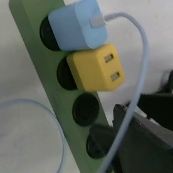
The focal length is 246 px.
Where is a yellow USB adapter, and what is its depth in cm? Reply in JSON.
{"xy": [93, 70], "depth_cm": 21.9}
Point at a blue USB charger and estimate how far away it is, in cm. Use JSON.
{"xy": [74, 24], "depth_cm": 21.1}
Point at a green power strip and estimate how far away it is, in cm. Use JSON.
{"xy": [30, 15], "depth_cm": 23.1}
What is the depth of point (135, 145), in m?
0.11
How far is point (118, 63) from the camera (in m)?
0.22
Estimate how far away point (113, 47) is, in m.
0.22
